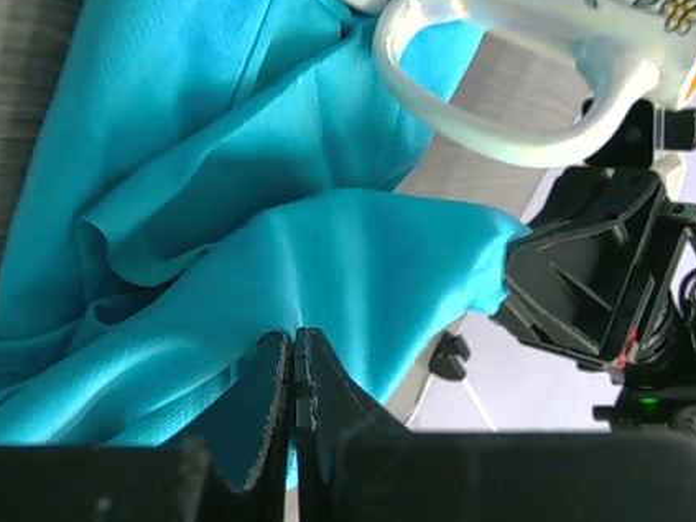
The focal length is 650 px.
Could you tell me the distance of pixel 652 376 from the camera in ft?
1.304

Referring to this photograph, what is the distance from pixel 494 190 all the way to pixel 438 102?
1.241 feet

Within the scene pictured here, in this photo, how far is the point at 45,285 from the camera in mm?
173

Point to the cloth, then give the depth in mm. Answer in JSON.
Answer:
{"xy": [193, 94], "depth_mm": 183}

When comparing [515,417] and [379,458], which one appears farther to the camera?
[515,417]

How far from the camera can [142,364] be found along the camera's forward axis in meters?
0.177

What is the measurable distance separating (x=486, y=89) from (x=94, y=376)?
12.82 inches

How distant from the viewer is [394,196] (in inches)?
9.73

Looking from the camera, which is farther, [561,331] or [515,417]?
[515,417]

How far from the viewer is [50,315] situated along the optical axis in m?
0.180

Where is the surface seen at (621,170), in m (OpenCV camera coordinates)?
(0.143, -0.048, 0.344)

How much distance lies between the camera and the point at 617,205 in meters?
0.325

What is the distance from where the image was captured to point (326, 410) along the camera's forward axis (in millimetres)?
91

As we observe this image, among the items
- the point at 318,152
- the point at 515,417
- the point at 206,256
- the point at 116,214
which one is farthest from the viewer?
the point at 515,417

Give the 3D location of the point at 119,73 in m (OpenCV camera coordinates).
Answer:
(-0.056, -0.046, 0.155)

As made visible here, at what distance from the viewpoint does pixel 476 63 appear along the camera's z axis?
37.7 cm

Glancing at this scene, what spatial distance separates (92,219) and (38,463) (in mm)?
148

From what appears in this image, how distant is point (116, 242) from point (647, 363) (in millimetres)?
322
